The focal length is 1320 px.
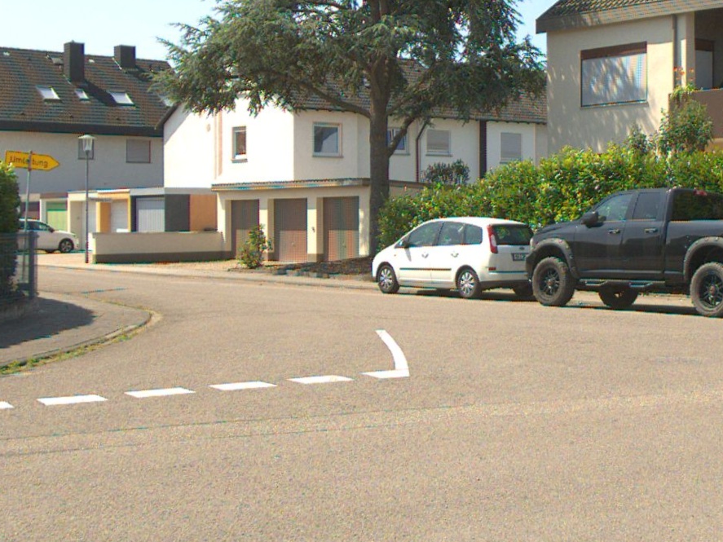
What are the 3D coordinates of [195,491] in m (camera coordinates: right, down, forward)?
(-0.86, 1.10, 7.05)

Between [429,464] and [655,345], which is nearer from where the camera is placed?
[429,464]

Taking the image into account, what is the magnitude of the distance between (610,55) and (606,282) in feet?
46.9

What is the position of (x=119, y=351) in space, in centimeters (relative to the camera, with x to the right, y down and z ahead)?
(-294, 93, 1642)

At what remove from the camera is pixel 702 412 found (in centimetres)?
948

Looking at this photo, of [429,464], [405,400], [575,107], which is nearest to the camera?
[429,464]

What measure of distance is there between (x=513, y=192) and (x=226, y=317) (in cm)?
1070

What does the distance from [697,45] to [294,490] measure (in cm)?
2875

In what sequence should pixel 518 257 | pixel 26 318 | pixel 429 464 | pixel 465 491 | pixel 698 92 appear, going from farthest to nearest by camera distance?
pixel 698 92, pixel 518 257, pixel 26 318, pixel 429 464, pixel 465 491

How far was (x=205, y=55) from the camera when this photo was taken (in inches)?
1452

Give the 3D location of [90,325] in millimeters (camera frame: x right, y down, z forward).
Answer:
(-4020, 762, 20087)

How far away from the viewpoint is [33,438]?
30.4 feet

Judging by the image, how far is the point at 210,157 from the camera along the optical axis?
61.7 m

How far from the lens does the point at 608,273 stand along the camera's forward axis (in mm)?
22651

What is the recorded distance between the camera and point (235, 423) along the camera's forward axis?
31.5ft

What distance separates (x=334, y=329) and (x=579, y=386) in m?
7.35

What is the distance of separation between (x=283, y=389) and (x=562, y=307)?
38.0 feet

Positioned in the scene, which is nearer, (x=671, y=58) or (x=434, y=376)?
(x=434, y=376)

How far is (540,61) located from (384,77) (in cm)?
547

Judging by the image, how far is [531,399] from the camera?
1047 cm

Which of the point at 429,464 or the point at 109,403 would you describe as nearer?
the point at 429,464

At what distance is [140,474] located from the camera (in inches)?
300

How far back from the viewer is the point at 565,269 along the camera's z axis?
23.2 metres
